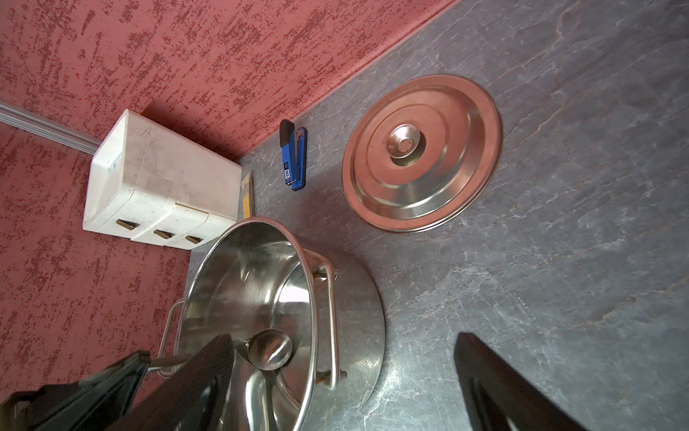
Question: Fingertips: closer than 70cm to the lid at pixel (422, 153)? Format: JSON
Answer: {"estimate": true}

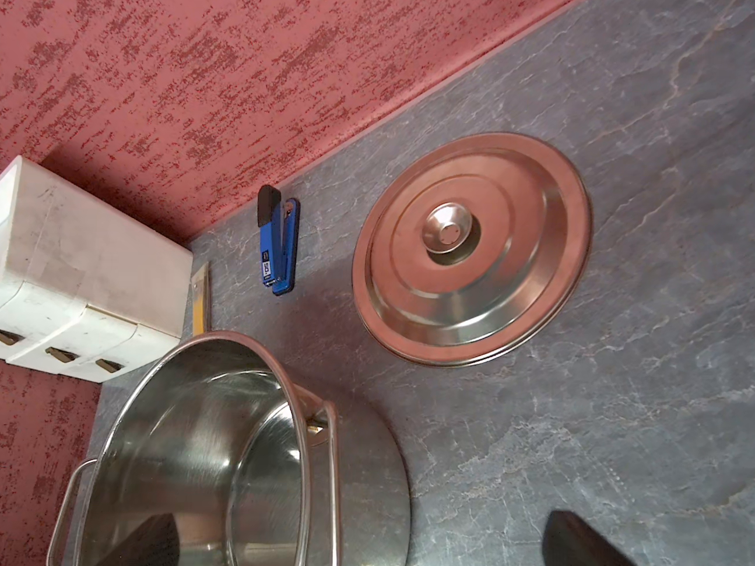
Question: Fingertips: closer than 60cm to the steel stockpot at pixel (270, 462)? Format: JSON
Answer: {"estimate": true}

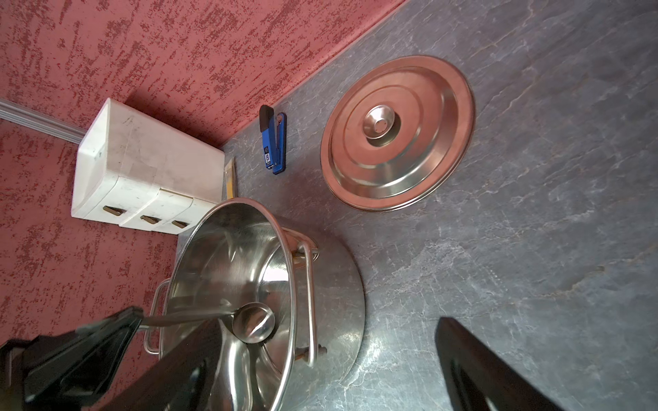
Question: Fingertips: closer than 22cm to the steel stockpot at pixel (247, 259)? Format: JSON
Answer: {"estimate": false}

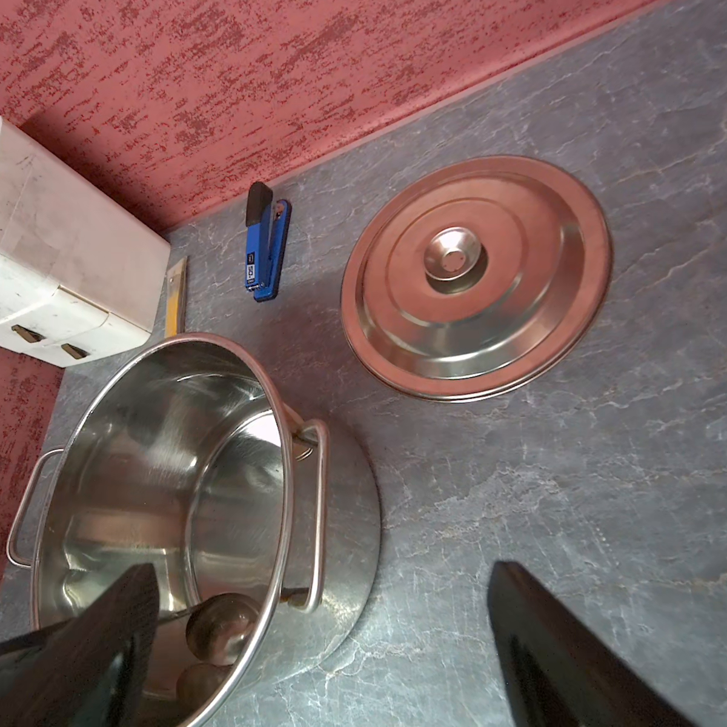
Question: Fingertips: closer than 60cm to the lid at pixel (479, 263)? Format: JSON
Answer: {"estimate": true}

